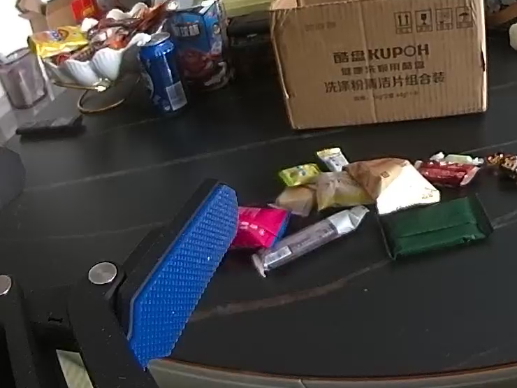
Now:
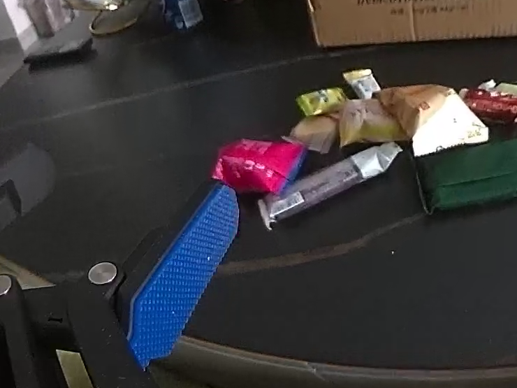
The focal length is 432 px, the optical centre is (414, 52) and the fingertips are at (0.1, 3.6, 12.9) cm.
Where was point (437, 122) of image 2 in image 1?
[396, 187]
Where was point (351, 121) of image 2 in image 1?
[326, 190]
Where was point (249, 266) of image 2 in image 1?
[244, 306]
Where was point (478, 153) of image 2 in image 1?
[431, 210]
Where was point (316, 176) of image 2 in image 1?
[299, 233]
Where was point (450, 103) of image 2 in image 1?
[406, 172]
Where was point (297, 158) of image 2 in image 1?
[282, 220]
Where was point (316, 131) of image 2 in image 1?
[297, 199]
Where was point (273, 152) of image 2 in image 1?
[262, 215]
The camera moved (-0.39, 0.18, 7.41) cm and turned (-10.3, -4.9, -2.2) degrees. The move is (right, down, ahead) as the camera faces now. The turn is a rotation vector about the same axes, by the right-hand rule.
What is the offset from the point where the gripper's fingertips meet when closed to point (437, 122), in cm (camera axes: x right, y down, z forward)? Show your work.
In image 1: (396, 187)
Lens distortion: too large to triangulate
Depth by eye ≈ 29.1 cm
Right of the camera = (x - centre x) × depth / focal length = (437 - 414) × 29.1 / 432 = 1.5 cm
Down from the camera = (y - centre y) × depth / focal length = (122 - 52) × 29.1 / 432 = 4.7 cm
Offset = (right, down, depth) - fingertips = (1.5, 4.7, 29.1) - (0.1, 3.6, 12.9) = (1.4, 1.1, 16.2) cm
Between the fingers? no
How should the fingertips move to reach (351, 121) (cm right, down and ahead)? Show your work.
In image 1: (326, 190)
Lens distortion: too large to triangulate
Depth by eye ≈ 31.2 cm
Right of the camera = (x - centre x) × depth / focal length = (351 - 414) × 31.2 / 432 = -4.5 cm
Down from the camera = (y - centre y) × depth / focal length = (121 - 52) × 31.2 / 432 = 5.0 cm
Offset = (right, down, depth) - fingertips = (-4.5, 5.0, 31.2) - (0.1, 3.6, 12.9) = (-4.6, 1.4, 18.3) cm
Between the fingers? no
